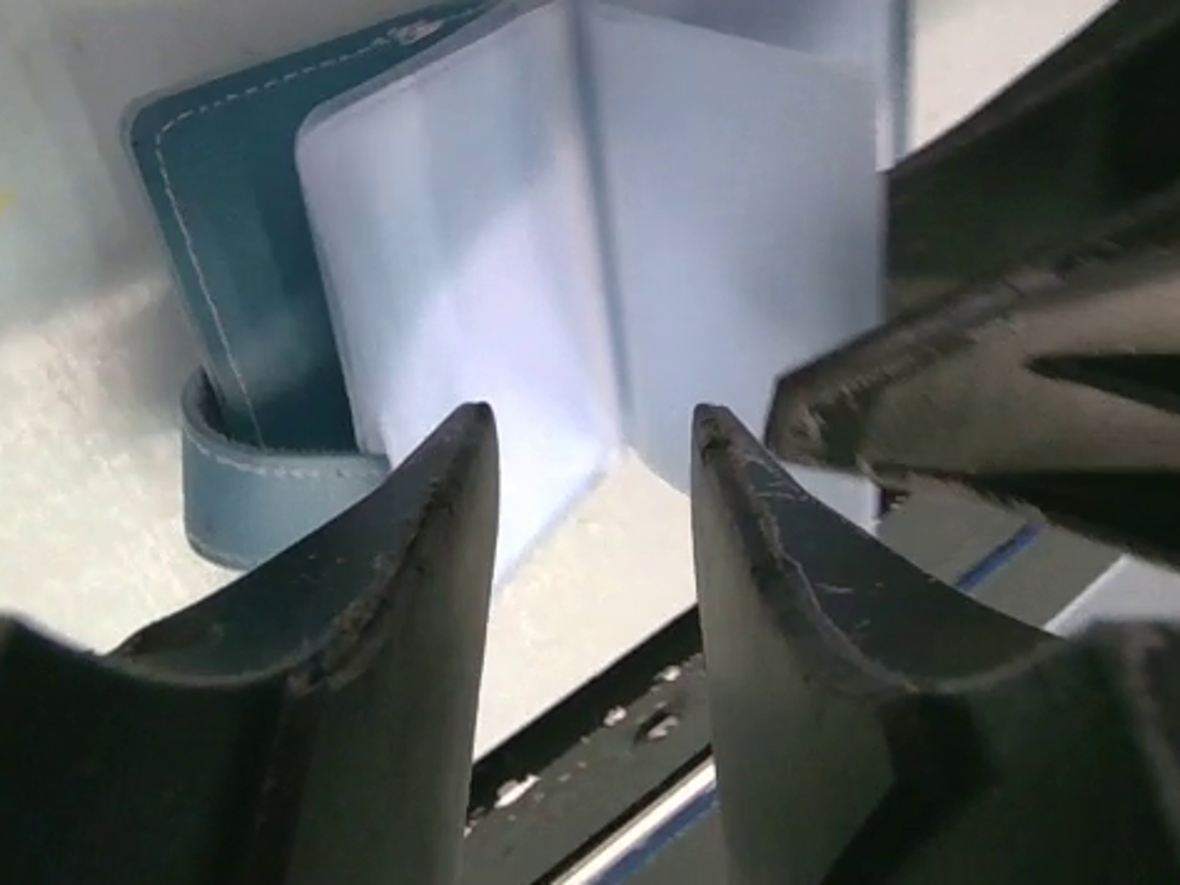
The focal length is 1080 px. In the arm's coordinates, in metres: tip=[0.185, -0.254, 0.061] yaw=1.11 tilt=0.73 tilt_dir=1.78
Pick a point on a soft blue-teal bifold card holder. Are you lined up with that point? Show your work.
Soft blue-teal bifold card holder: pixel (520, 205)
Going straight down, the gripper lands at: (450, 316)
Error right in the picture ≈ 0.017 m
Error up in the picture ≈ 0.015 m
Picture right, in the arm's axes = (cos(yaw), sin(yaw)) = (cos(1.11), sin(1.11)) = (0.445, 0.896)
Picture up, in the arm's axes = (-sin(yaw), cos(yaw)) = (-0.896, 0.445)
Move = error right · picture right + error up · picture up = 0.017 · (0.445, 0.896) + 0.015 · (-0.896, 0.445) = (-0.006, 0.022) m
Goal = tip + move = (0.185, -0.254) + (-0.006, 0.022) = (0.179, -0.232) m
Distance to move = √((-0.006)² + 0.022²) = 0.023 m
Lined up (within 0.02 m)? 0.023 ≥ 0.02, so no
